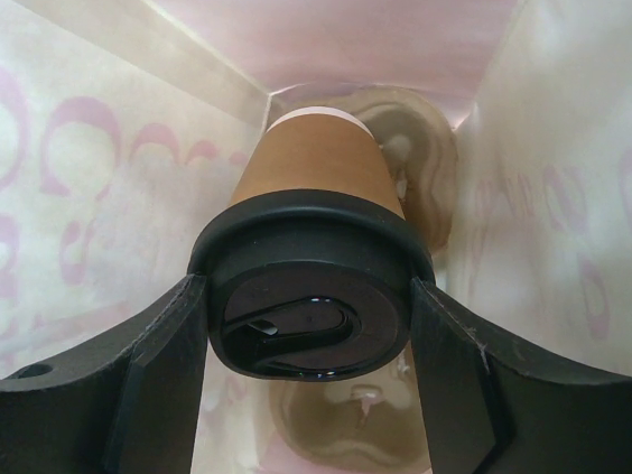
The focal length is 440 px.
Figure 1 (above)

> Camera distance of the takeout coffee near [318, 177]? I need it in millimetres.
150
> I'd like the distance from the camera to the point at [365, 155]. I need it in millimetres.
179
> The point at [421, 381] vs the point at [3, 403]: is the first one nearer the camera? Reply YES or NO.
NO.
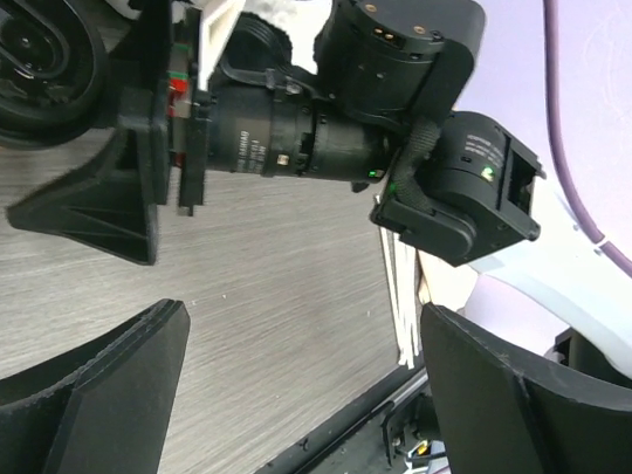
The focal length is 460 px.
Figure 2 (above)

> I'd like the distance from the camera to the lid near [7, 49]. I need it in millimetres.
197
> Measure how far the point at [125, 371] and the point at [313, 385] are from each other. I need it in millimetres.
435
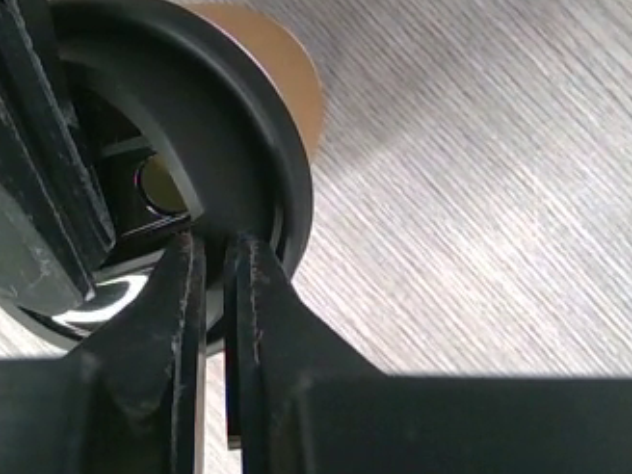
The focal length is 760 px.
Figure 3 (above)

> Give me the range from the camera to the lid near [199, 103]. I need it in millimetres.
141
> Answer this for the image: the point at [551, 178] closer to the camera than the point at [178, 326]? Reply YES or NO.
NO.
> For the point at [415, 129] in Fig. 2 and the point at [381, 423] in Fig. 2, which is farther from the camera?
point at [381, 423] in Fig. 2
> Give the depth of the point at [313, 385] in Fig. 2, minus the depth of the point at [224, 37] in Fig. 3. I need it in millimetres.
364
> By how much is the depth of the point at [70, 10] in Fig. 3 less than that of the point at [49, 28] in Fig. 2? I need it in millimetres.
66
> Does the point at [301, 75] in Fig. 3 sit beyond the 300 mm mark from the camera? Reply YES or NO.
NO.
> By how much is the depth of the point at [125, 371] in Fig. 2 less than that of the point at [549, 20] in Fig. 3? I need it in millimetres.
124
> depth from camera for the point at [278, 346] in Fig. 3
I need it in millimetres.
92
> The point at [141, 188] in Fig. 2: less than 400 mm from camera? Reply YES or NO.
YES.
